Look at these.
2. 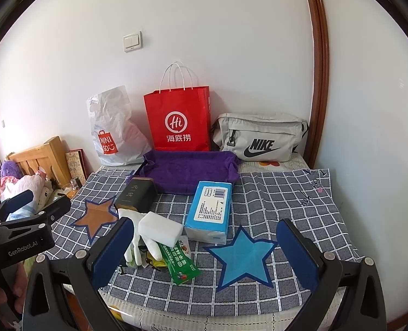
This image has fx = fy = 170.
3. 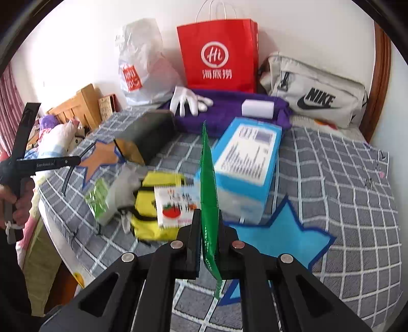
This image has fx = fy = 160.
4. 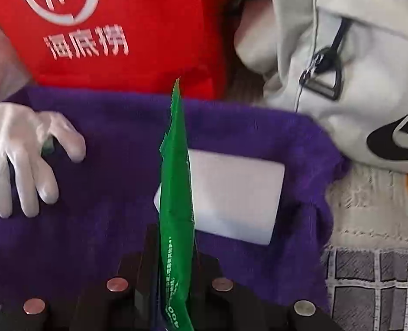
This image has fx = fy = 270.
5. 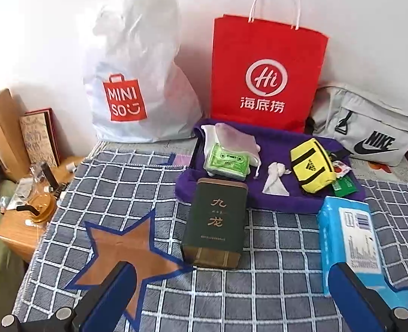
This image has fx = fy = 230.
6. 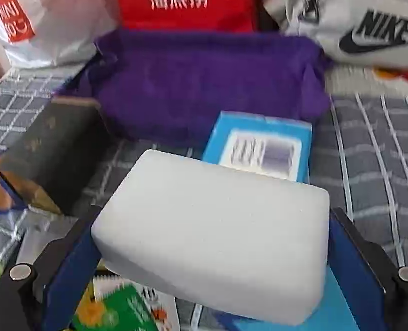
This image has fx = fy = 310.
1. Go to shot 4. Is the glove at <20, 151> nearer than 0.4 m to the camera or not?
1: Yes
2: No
1
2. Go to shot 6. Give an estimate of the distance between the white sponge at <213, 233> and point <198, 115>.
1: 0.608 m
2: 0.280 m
2
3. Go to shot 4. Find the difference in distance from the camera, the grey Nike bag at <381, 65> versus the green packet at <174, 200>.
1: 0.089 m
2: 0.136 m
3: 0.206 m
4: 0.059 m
4
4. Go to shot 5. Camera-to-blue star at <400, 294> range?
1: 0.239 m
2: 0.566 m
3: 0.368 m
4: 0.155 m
1
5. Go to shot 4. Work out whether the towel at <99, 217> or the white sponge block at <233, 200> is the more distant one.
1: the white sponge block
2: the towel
2
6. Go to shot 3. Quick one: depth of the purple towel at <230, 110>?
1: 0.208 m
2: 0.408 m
2
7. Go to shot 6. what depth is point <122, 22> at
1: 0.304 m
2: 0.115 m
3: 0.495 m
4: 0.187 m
3
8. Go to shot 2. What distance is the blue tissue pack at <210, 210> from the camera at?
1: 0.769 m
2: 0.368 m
2
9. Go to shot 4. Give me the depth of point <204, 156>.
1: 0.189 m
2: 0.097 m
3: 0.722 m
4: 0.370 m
1
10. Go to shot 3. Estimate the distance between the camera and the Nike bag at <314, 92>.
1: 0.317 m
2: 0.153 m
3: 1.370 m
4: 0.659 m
1
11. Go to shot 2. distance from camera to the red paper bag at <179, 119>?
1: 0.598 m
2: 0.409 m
1
